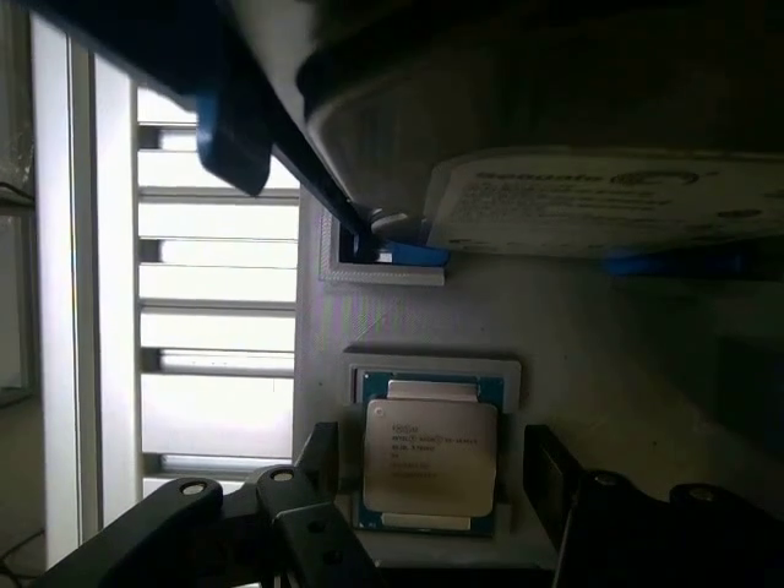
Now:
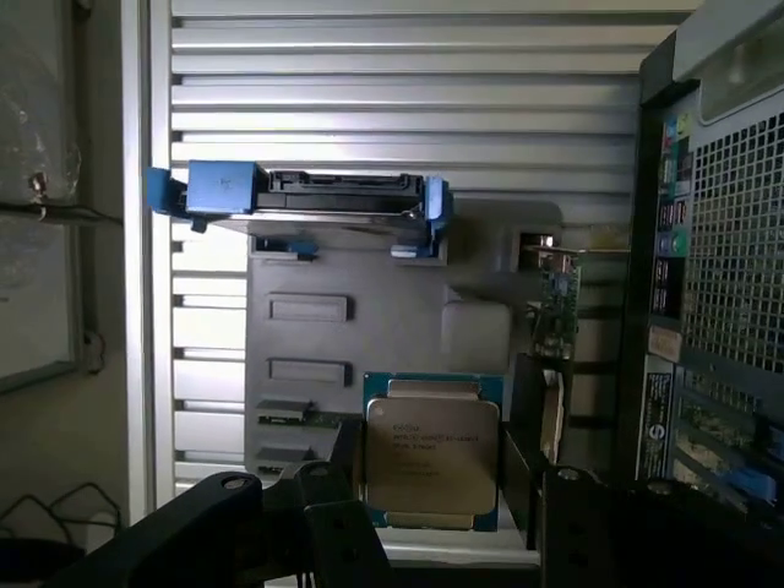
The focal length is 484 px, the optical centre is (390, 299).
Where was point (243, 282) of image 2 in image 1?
[285, 323]
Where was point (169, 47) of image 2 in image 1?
out of view
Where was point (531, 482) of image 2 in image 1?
on the gripper
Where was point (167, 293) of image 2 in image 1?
[128, 345]
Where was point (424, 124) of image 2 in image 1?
out of view
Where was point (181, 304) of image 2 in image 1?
[159, 366]
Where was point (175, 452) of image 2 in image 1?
out of view
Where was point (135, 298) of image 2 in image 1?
[62, 355]
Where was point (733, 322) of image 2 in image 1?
out of view
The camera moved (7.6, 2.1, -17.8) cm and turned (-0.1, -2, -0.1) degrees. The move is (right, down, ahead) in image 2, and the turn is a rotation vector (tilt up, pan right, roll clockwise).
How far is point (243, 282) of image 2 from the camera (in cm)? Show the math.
Match in image 1: (285, 323)
Lens distortion: small
With the camera's turn undone = (285, 323) rotated by (0.1, 2, 0.1) degrees = (303, 322)
Shift in x = 303 - 243 = 60 px
Pixels from centre = 303 - 390 = -87 px
Depth = (focal length · move right - pixels from centre · move ahead) / shift = (484 · 7.6 - (-87) · (-17.8)) / 60 = (3678.4 - 1548.6) / 60 = 2129.8 / 60 = 35.5 cm
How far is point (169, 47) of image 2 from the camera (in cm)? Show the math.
Match in image 1: out of view, so can't triangulate
Depth by eye ≈ 34.3 cm
